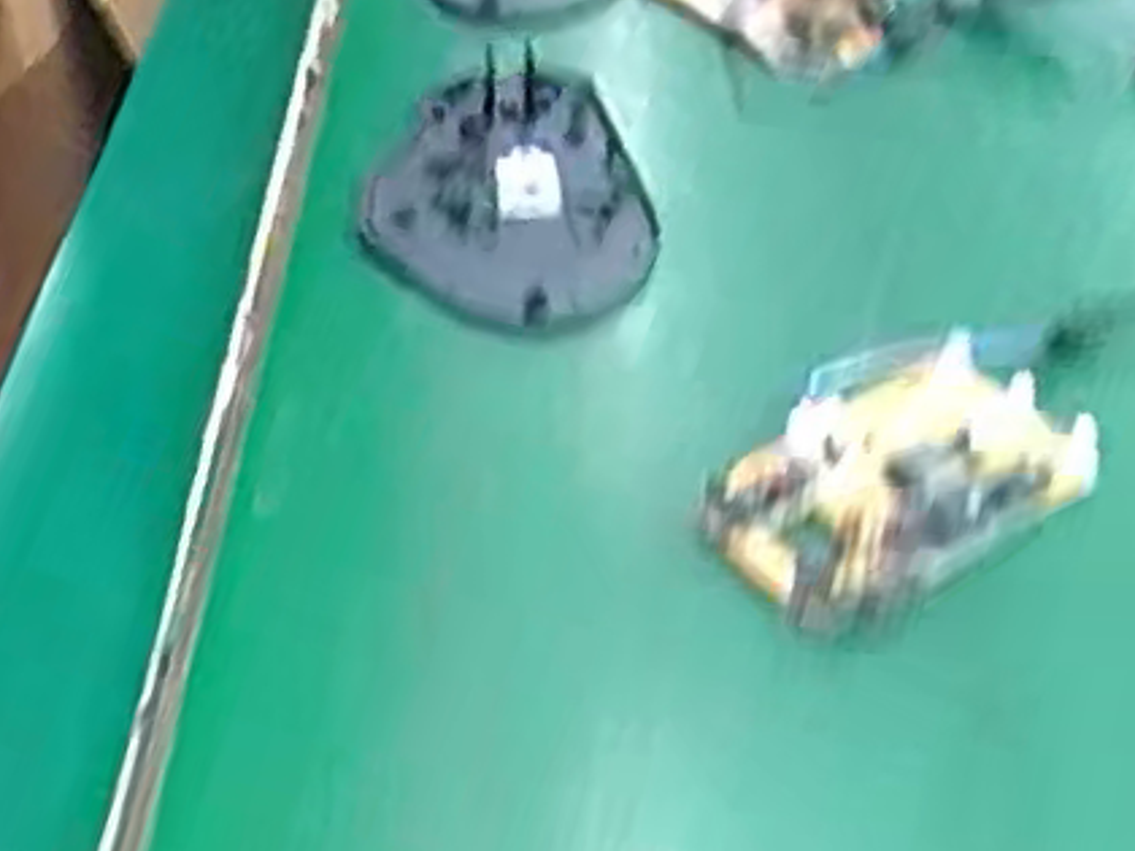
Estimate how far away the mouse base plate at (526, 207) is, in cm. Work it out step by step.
Endpoints: (411, 123), (647, 280)
Physical size ≈ 7.6 cm
Size in the image = √((647 - 411)² + (280 - 123)²) = 283 px
Focal length ≈ 1610 px
Distance from the camera = focal length · physical size / size in the image = 1610 · 7.6 / 283 = 43.2 cm
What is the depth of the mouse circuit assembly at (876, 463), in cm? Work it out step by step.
Endpoints: (724, 562), (1033, 372)
Physical size ≈ 7.9 cm
Size in the image = √((1033 - 724)² + (562 - 372)²) = 363 px
Distance from the camera = focal length · physical size / size in the image = 1610 · 7.9 / 363 = 35.0 cm
